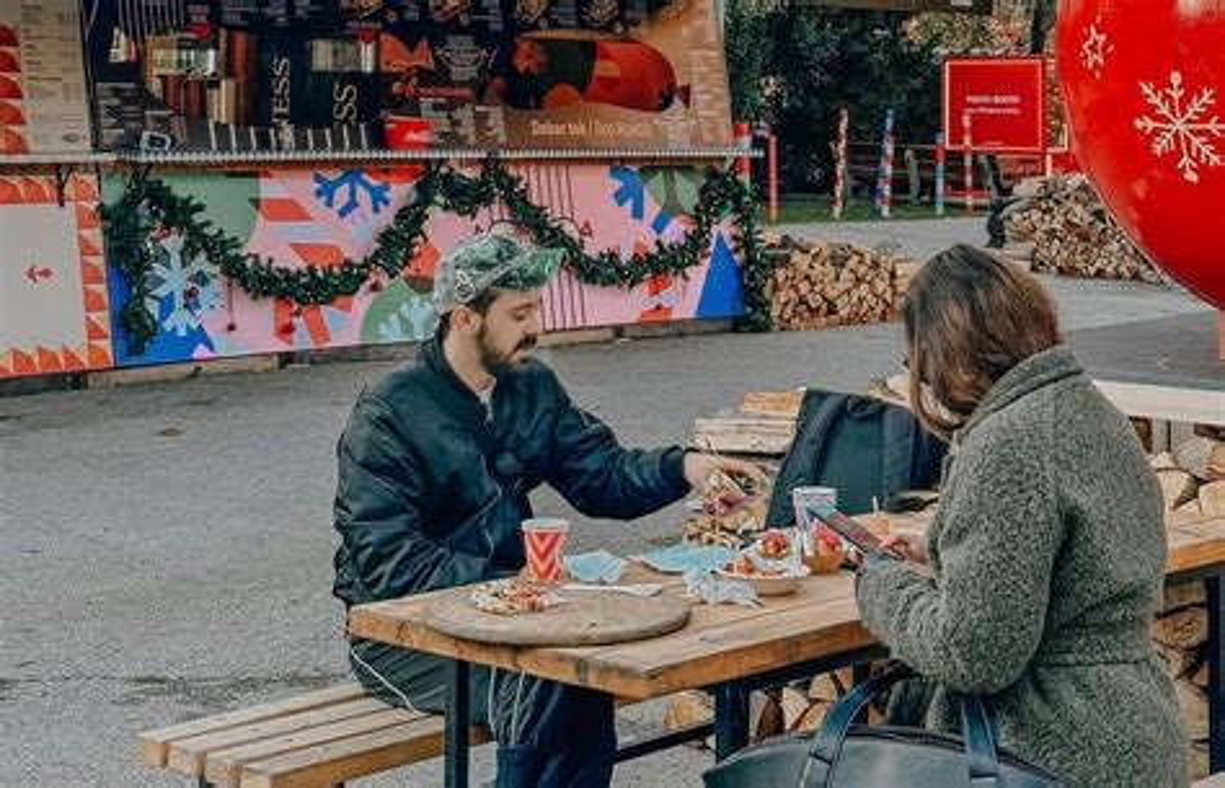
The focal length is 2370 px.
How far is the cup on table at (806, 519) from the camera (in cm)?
497.3
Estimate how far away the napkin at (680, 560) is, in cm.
507.0
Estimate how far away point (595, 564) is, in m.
4.859
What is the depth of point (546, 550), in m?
4.719
